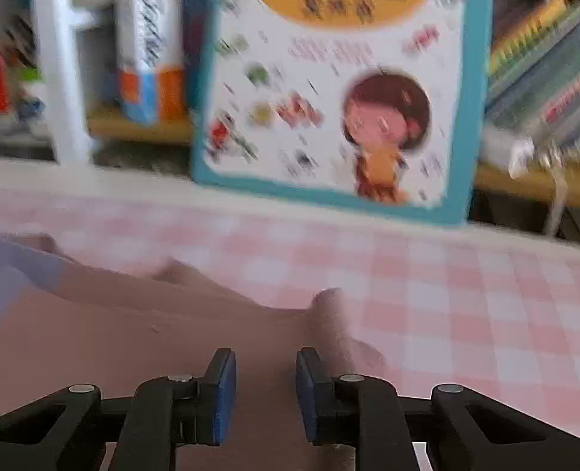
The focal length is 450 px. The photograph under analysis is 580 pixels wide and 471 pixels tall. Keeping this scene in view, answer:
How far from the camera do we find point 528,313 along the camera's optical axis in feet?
0.83

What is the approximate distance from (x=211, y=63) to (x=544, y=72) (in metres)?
0.31

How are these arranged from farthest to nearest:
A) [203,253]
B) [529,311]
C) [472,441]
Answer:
[203,253]
[529,311]
[472,441]

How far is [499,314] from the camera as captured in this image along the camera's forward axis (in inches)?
9.97

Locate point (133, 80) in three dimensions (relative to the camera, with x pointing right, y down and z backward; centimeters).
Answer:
(-15.8, -16.1, -42.0)

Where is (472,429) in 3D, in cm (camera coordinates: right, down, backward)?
(3.3, 3.4, -6.9)

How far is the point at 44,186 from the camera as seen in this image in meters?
0.41

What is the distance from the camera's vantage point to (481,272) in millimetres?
291

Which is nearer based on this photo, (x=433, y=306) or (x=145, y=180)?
(x=433, y=306)

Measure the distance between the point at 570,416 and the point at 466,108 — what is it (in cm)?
23.9

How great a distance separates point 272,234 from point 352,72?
0.483ft

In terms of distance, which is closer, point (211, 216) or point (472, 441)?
point (472, 441)

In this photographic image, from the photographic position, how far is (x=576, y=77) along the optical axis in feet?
1.13

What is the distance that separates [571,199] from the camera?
12.99 inches

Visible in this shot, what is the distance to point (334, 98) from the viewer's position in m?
0.35

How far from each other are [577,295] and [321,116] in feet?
0.80

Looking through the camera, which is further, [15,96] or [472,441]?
[15,96]

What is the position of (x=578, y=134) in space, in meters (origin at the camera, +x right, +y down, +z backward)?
(0.283, -0.101, -0.365)

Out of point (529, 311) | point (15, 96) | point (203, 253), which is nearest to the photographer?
point (529, 311)

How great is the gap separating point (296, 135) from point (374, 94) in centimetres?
7.4

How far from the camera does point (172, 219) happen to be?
350 mm

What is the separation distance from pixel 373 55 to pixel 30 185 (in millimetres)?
361

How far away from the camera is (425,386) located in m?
0.21
